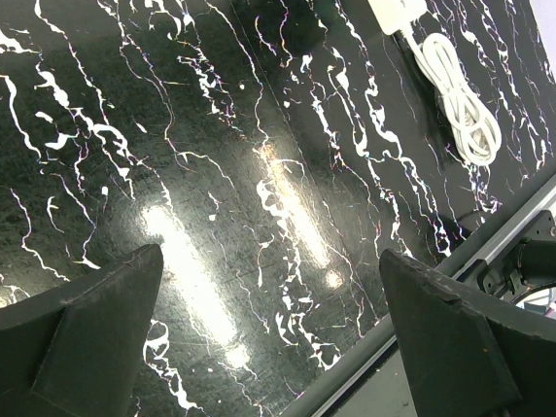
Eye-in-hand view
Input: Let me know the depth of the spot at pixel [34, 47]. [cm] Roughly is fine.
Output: roughly 28 centimetres
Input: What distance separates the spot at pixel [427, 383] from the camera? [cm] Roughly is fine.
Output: roughly 11 centimetres
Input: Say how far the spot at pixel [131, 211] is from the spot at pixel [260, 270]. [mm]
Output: roughly 126 millimetres
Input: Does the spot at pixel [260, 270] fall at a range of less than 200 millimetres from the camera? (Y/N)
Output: N
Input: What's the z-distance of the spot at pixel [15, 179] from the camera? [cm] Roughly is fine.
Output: roughly 27 centimetres
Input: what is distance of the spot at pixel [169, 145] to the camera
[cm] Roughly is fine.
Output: roughly 32 centimetres
